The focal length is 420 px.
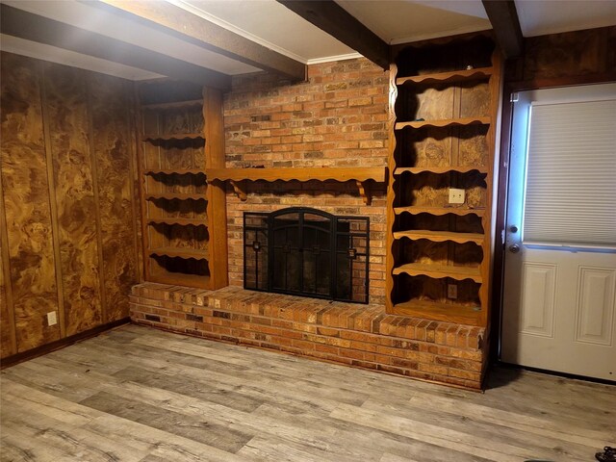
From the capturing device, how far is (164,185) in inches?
173

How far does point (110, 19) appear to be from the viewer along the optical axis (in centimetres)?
253

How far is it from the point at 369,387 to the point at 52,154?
3.09 m

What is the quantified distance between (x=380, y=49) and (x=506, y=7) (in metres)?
0.95

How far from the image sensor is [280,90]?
3.63 meters

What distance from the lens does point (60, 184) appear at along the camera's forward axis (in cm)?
354

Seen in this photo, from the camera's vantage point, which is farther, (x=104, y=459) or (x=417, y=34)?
(x=417, y=34)

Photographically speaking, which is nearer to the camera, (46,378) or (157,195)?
(46,378)

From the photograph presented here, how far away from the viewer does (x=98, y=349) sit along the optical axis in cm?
354

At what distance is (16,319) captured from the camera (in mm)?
3264

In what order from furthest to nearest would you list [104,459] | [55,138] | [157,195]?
[157,195]
[55,138]
[104,459]

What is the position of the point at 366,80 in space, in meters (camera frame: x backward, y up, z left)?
(-3.28, 1.17, -0.45)

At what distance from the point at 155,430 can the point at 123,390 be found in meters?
0.60

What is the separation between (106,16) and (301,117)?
160 cm

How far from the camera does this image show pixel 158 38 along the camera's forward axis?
112 inches

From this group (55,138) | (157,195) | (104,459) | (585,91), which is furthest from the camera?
(157,195)

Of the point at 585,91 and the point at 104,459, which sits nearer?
the point at 104,459

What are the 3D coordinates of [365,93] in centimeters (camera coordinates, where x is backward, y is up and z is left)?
(-329, 107, -45)

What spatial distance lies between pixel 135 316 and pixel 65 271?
822 millimetres

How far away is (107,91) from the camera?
12.8ft

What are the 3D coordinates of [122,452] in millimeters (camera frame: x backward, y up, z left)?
(-2186, -1151, 961)

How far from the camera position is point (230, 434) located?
7.65ft

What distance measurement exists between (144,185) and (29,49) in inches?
58.6
